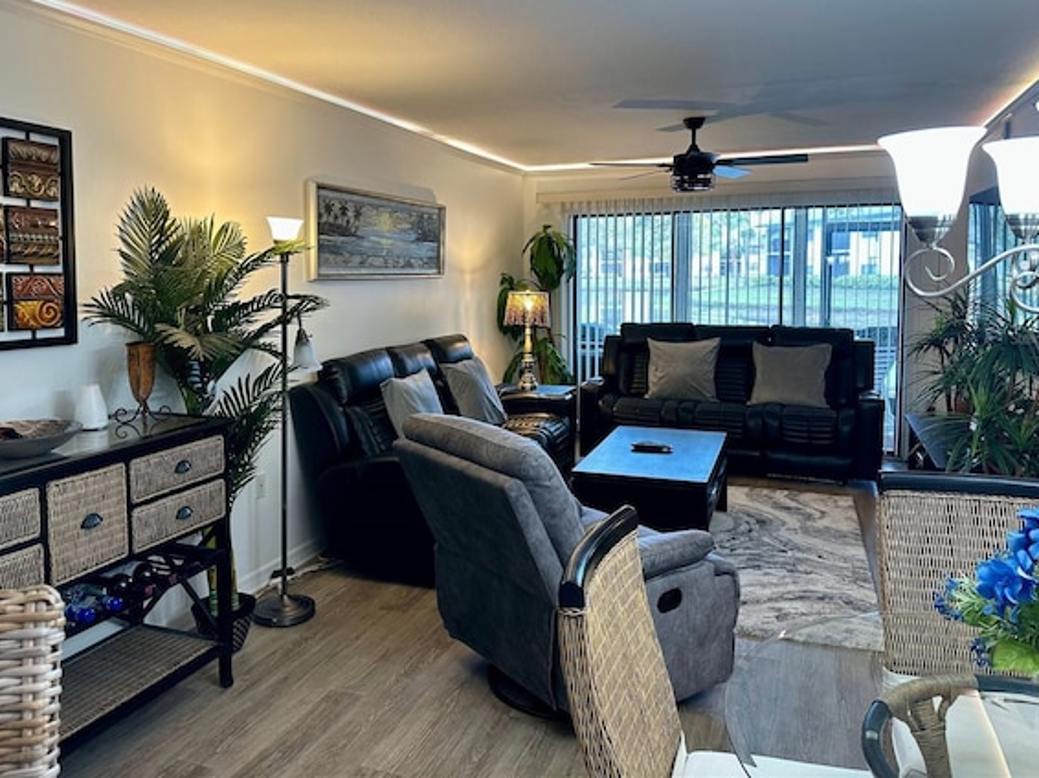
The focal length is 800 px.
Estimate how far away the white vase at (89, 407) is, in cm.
265.2
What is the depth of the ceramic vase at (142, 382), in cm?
289.5
